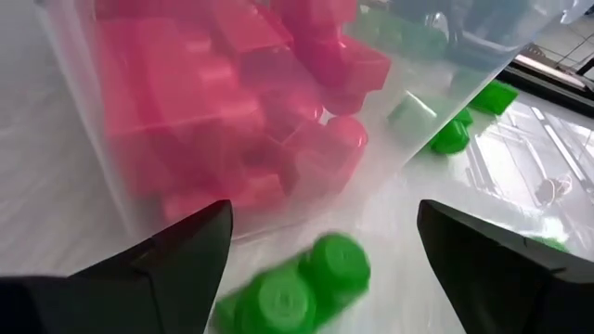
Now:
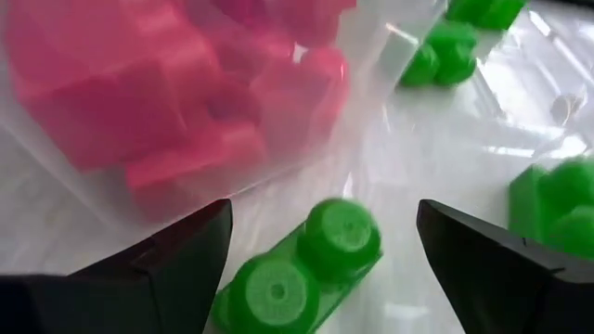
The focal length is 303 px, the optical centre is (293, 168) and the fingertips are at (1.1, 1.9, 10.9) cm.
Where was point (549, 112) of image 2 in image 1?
[535, 193]
